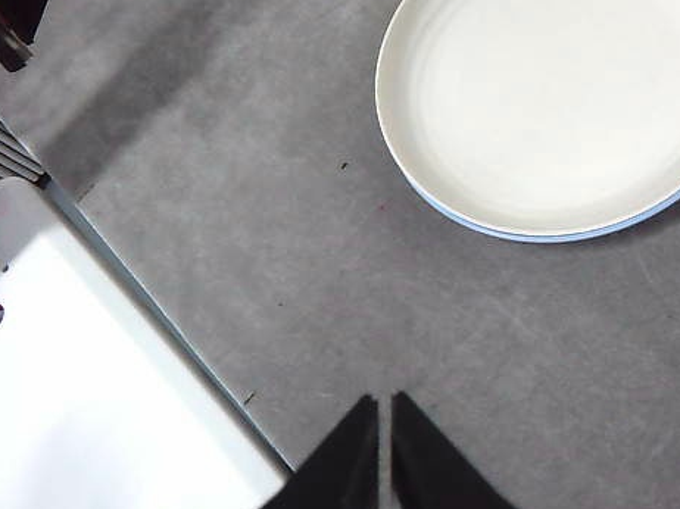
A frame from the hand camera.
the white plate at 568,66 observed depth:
386mm
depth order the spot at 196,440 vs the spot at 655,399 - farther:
the spot at 196,440
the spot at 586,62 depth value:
381mm
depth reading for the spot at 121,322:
455mm
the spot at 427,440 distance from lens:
100mm
